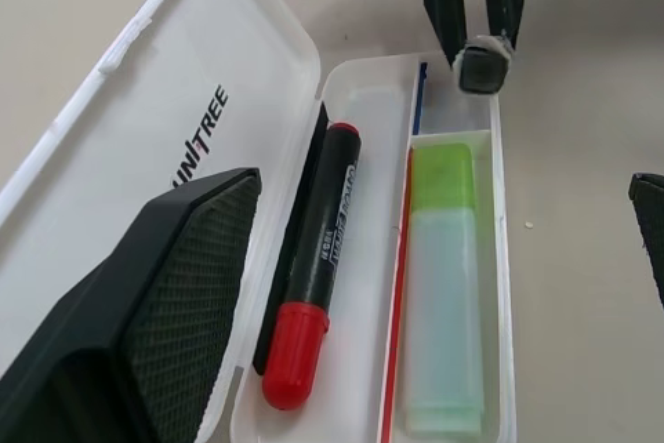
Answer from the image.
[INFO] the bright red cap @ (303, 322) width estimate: 0.017 m
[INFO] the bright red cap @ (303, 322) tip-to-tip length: 0.035 m
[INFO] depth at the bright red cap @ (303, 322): 0.192 m
